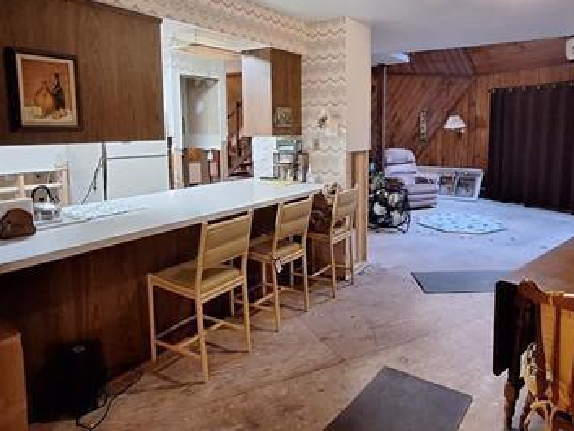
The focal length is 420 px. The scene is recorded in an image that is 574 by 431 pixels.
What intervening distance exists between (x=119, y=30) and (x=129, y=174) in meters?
2.52

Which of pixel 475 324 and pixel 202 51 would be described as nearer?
pixel 475 324

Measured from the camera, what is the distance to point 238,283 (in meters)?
2.69

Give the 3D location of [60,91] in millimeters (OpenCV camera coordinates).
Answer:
(-1217, -684, 2286)

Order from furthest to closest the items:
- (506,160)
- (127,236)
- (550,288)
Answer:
(506,160) > (127,236) > (550,288)

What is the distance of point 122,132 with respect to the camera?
2.64m

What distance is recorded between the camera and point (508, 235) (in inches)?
214

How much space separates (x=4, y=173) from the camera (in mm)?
4291

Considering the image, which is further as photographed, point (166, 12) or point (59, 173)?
point (59, 173)

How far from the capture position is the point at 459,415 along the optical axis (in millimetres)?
2171

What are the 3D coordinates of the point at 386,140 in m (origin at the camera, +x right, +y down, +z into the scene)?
(2.09, -1.60, 8.49)

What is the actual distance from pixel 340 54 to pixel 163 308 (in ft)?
8.66

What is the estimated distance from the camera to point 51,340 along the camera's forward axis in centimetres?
234

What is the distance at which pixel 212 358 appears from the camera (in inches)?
108

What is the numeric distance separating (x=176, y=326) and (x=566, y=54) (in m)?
6.75

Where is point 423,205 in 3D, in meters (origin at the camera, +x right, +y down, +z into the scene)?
(2.40, -0.21, 7.16)

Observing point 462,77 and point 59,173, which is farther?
point 462,77

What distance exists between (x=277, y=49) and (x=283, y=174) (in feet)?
3.92

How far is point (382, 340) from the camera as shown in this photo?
2912 millimetres

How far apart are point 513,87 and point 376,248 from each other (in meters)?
4.55

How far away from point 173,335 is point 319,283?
1.45 meters

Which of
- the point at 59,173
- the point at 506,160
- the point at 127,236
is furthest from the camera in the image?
the point at 506,160

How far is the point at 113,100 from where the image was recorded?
2559 millimetres
